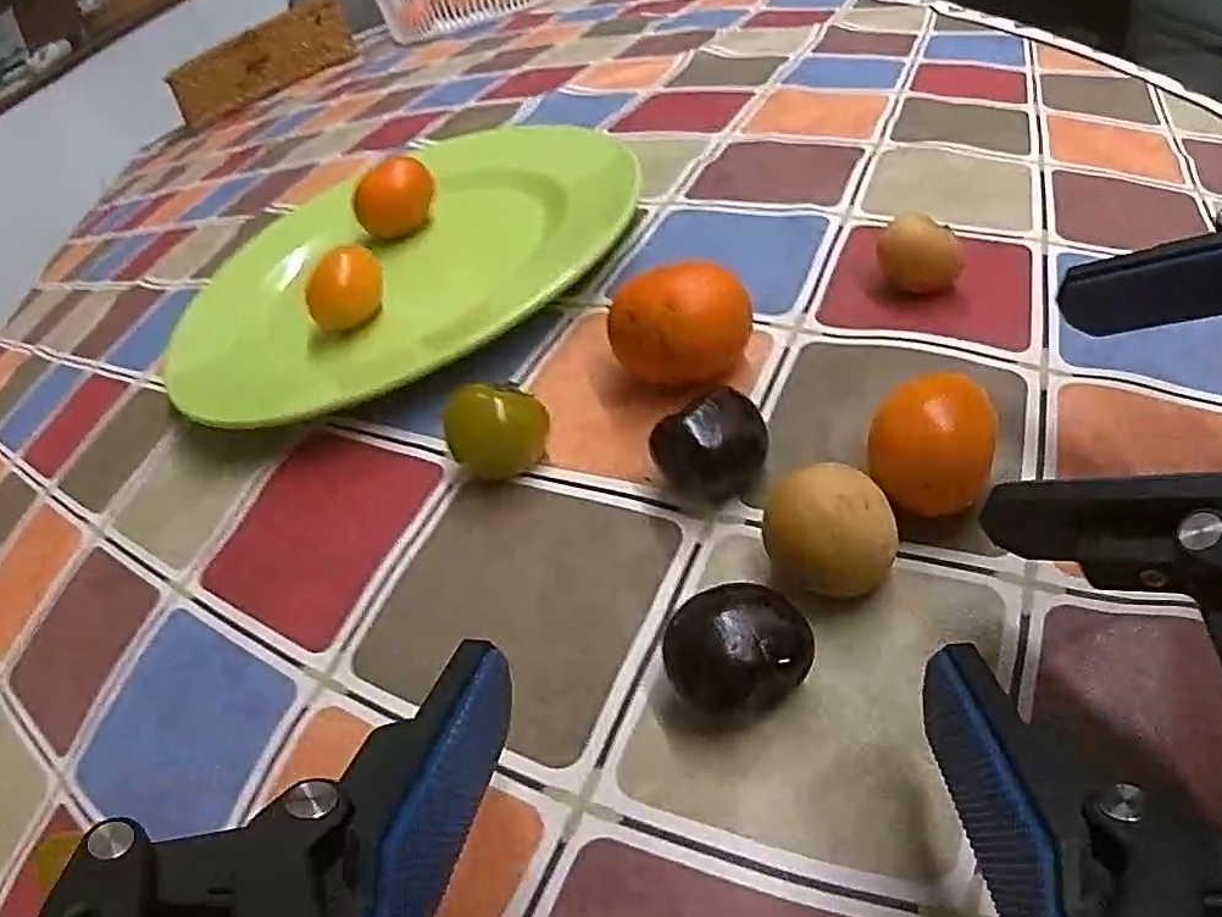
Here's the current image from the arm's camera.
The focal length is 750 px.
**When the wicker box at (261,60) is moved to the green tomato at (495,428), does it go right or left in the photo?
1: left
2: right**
2: right

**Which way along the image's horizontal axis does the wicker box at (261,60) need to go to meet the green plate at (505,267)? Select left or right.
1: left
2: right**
2: right

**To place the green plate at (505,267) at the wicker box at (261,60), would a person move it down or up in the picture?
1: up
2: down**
1: up

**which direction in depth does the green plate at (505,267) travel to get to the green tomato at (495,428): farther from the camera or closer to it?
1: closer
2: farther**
1: closer

